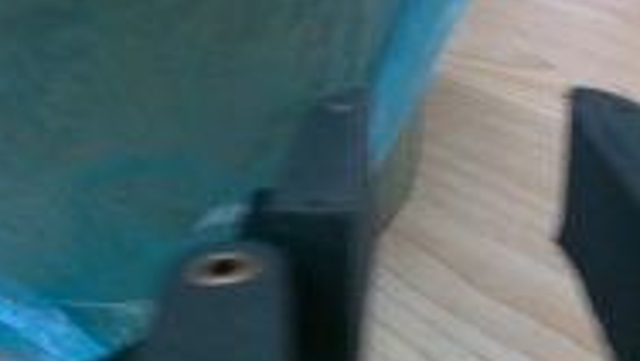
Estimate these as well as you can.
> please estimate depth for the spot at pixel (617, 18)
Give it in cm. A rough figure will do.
32 centimetres
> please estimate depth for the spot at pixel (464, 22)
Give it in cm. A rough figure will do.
33 centimetres
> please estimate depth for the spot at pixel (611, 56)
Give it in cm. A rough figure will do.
30 centimetres
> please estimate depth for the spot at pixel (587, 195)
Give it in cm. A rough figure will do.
9 centimetres
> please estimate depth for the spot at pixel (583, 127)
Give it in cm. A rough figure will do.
9 centimetres
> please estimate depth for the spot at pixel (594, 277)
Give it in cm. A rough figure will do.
9 centimetres
